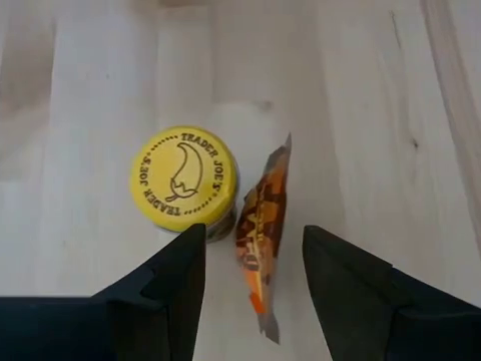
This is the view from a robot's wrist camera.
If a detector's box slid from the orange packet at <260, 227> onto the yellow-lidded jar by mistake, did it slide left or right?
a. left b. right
a.
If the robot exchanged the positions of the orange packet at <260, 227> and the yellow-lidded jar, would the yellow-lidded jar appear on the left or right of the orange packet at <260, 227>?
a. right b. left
a.
